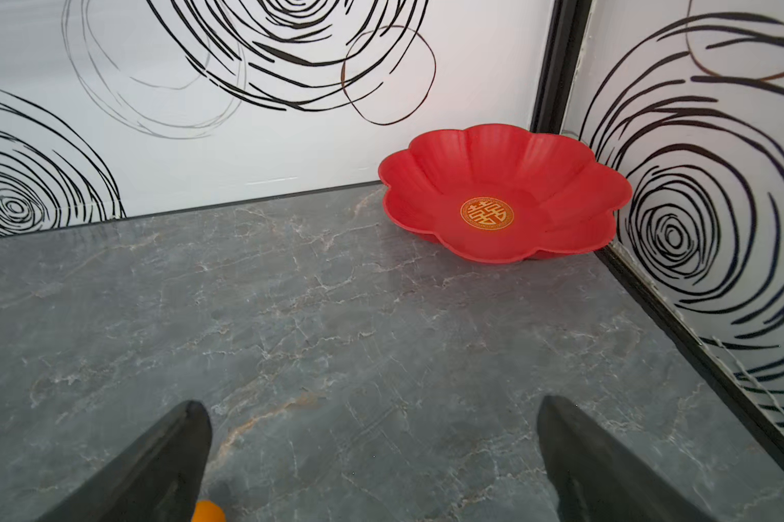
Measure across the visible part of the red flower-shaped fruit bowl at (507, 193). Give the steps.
True size ≈ 24.3 cm
Edges: (384, 207), (624, 177)
Size in the image = sqrt((624 - 384)^2 + (207 - 177)^2) = 242 px
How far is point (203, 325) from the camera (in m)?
0.323
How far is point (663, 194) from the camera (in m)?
0.332
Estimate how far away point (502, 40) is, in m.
0.433
